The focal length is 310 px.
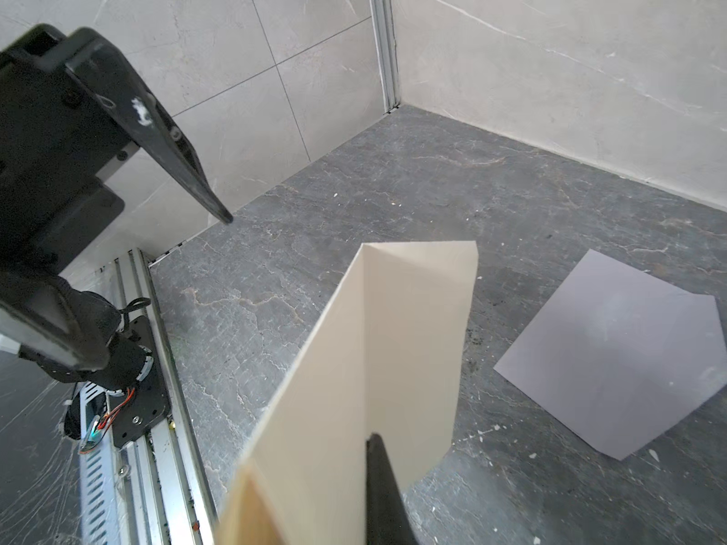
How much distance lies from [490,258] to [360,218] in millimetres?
239

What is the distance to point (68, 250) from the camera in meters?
0.167

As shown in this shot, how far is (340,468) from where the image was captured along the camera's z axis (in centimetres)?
7.3

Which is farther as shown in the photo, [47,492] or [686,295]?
[47,492]

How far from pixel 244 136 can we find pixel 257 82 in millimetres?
108

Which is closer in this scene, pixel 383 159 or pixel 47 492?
pixel 47 492

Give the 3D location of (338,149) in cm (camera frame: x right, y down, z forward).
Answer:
(-6.2, -27.8, 73.6)

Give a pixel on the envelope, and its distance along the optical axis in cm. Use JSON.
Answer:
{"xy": [610, 364], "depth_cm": 32.5}

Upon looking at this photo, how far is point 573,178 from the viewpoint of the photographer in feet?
1.646

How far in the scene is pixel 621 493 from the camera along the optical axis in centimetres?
26.4

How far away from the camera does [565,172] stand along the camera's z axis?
0.512 metres

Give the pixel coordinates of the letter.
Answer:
[373, 353]

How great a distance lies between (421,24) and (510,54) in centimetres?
22.7

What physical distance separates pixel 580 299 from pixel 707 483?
0.181 meters

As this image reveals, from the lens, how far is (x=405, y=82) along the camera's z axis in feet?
2.614

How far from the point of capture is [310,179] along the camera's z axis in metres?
0.683

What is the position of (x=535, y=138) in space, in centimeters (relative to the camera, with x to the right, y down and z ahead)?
(33.6, -24.7, 59.5)

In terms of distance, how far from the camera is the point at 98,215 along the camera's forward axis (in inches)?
6.73

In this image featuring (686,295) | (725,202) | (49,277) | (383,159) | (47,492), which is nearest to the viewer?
(49,277)
